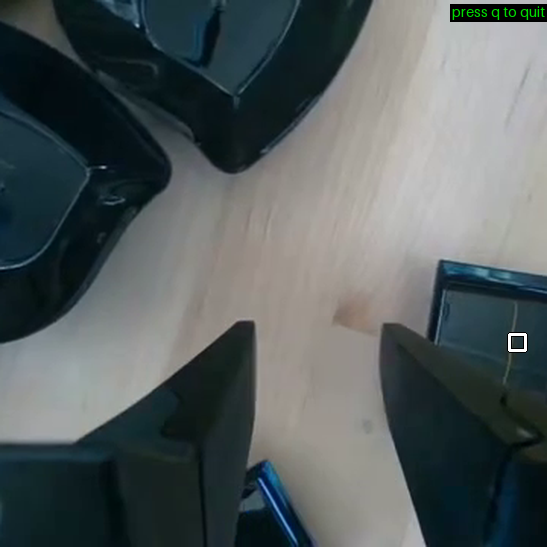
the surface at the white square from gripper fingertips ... 9.2 centimeters
